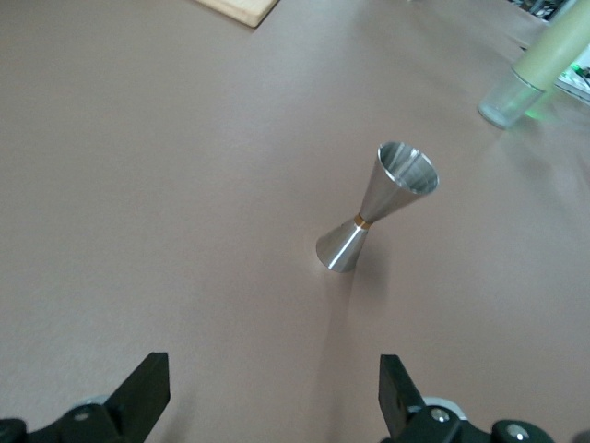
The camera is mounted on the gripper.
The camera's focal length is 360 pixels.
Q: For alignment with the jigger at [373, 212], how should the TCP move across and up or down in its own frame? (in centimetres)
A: The sideways and vertical offset from the gripper's axis to the jigger at [373, 212] is 6.8 centimetres to the right and 6.2 centimetres up.
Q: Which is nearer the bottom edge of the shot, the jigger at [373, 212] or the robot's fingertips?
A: The robot's fingertips are closer to the bottom edge than the jigger at [373, 212].
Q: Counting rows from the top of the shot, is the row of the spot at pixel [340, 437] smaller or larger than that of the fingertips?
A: The row number is larger for the spot at pixel [340, 437].
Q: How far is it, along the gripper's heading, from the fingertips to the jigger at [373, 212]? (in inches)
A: Roughly 4.5 inches.
